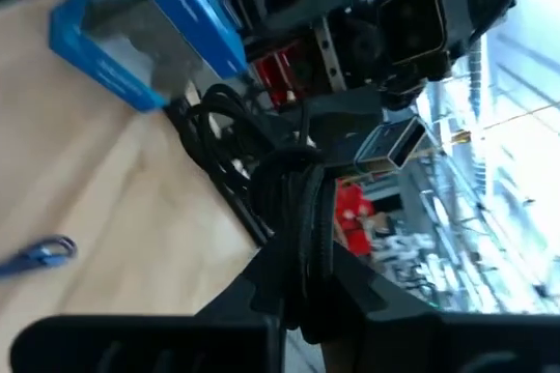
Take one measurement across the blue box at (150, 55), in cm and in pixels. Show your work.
Actual span ≈ 22.8 cm
Endpoints: (59, 55), (244, 55)
Apparent span = 244 - 59 = 185 px
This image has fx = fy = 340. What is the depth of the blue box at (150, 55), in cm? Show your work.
Depth = focal length · actual span / apparent span = 340 · 22.8 / 185 = 41.9 cm
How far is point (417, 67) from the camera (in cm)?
24.0
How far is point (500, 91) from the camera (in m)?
3.986
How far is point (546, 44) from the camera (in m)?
3.256
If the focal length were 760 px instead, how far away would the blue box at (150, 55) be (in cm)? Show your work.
Depth = focal length · actual span / apparent span = 760 · 22.8 / 185 = 93.7 cm
